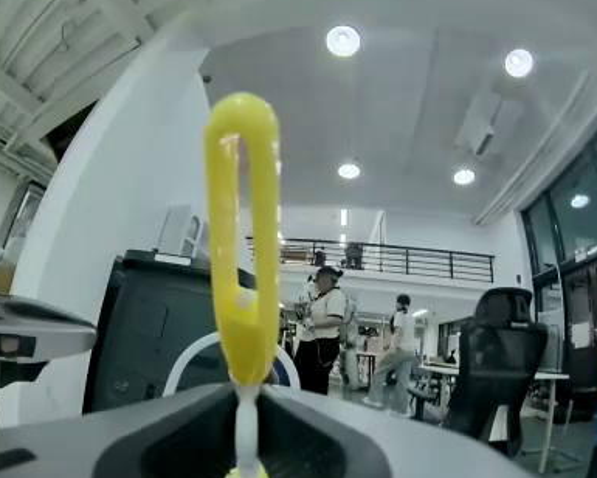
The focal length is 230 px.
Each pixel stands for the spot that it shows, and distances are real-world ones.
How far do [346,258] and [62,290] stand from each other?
6.06m

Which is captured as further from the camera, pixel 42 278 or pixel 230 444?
pixel 42 278

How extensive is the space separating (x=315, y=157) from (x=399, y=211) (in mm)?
2737

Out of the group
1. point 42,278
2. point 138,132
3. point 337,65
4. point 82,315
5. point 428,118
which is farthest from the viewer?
point 428,118

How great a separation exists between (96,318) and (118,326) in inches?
3.16

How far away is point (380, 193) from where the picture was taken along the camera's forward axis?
6229mm

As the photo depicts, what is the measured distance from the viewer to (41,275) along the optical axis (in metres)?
0.40

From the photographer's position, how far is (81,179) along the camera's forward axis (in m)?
0.53

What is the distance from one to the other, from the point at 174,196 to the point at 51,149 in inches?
60.77

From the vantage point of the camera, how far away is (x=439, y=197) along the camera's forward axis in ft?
19.34

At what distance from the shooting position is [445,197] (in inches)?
230.35

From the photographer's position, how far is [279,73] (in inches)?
160.30

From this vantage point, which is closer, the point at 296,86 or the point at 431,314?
the point at 296,86

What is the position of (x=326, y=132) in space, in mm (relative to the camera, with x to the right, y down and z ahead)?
(647, -2312, 5045)

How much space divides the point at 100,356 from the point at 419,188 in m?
6.66

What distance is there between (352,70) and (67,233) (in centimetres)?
479.8

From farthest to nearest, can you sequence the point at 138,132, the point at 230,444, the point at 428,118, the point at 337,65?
the point at 428,118, the point at 337,65, the point at 138,132, the point at 230,444

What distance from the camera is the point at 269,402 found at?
0.275ft

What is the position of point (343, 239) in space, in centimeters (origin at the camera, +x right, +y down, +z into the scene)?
(124.6, 1.1, 656.5)

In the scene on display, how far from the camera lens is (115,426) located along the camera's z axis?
1.70 inches

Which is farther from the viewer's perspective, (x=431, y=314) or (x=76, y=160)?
(x=431, y=314)

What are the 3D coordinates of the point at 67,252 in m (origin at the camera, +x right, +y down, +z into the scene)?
(-0.665, 0.016, 0.482)

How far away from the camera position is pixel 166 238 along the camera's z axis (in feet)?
6.52
